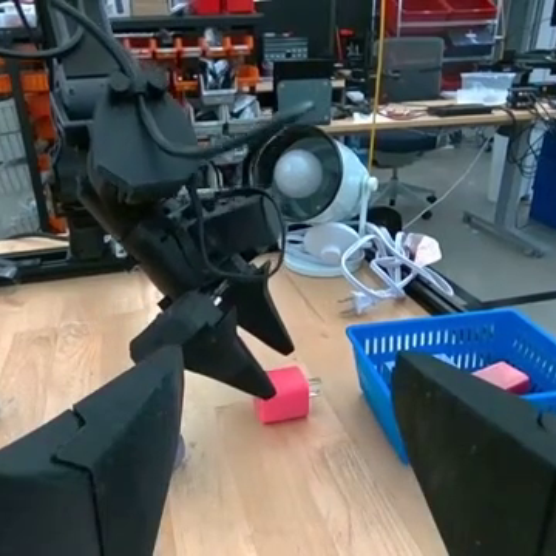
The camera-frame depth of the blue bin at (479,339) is 43.5 cm.
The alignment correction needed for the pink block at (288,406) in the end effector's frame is 2.9 cm right and 17.6 cm down.
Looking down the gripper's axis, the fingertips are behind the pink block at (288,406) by 23.5 cm.
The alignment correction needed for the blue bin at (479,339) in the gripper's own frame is 20.1 cm right and 14.7 cm down.
